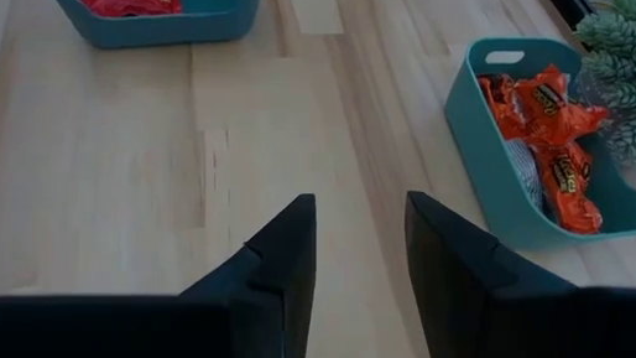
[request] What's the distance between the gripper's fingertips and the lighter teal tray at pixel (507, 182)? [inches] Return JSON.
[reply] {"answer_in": 7.0}
